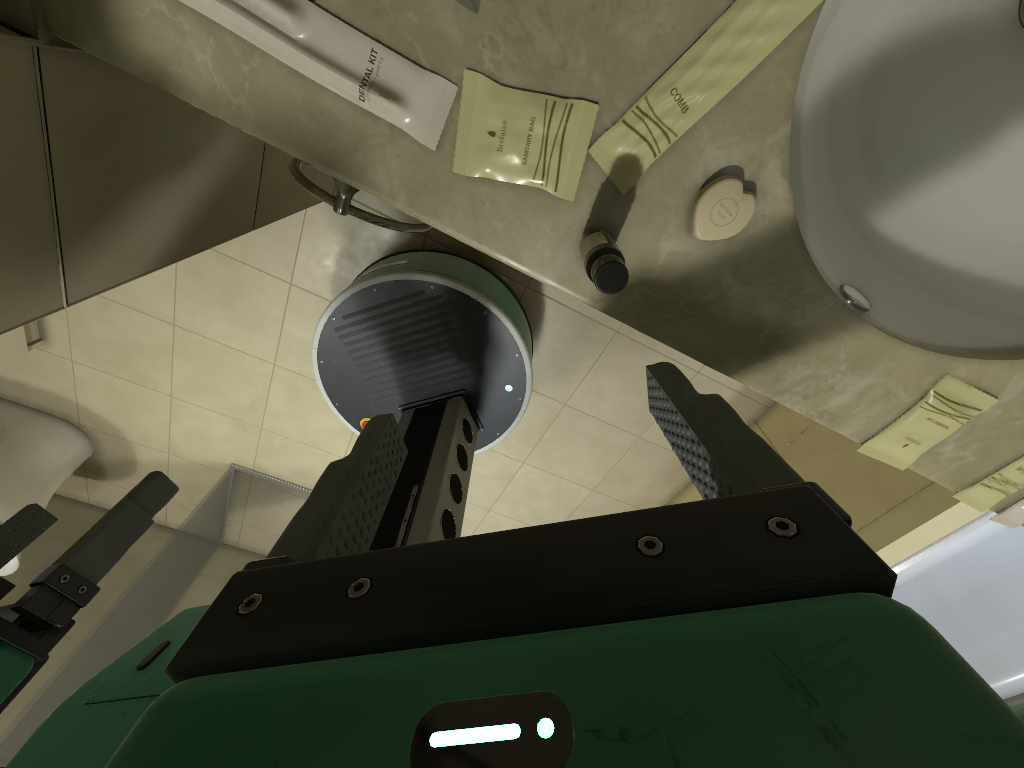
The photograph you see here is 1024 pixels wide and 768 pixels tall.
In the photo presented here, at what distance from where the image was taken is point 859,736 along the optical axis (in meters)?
0.041

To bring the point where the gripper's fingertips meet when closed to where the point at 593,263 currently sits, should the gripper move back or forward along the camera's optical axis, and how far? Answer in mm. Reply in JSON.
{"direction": "forward", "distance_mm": 131}

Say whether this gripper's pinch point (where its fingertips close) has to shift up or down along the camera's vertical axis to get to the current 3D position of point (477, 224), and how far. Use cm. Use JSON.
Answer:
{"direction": "up", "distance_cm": 14.5}

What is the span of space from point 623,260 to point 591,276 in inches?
1.02

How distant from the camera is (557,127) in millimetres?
302

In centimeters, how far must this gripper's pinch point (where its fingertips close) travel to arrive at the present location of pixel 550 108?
24.8

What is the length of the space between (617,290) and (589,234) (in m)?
0.077

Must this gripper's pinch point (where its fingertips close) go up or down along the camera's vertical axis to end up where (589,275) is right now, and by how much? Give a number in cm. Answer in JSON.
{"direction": "up", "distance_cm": 9.2}

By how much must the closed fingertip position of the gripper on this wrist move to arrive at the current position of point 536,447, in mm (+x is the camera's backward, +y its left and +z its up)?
(-1376, -89, -228)

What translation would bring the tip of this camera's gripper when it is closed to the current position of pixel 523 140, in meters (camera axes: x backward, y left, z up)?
(-0.142, -0.005, 0.193)

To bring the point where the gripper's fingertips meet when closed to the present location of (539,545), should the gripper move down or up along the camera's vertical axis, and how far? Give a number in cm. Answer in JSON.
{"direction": "down", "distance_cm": 1.8}

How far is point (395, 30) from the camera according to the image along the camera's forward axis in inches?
10.99

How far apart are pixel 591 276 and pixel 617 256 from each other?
22 millimetres

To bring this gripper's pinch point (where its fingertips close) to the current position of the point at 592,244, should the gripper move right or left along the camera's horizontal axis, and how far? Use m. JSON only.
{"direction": "right", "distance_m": 0.058}

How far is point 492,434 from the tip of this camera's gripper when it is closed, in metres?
1.007

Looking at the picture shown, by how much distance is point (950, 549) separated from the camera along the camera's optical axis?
924 mm

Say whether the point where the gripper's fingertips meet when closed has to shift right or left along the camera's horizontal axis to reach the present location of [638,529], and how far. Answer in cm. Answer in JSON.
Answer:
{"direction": "right", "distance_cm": 1.8}

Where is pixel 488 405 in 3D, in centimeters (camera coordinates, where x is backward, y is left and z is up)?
(-110.6, 6.3, -5.8)

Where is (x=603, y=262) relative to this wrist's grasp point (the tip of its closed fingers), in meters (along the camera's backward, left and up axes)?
(-0.117, -0.059, 0.094)

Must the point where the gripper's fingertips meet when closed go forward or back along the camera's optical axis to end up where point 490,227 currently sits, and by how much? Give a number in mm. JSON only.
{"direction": "forward", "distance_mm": 183}
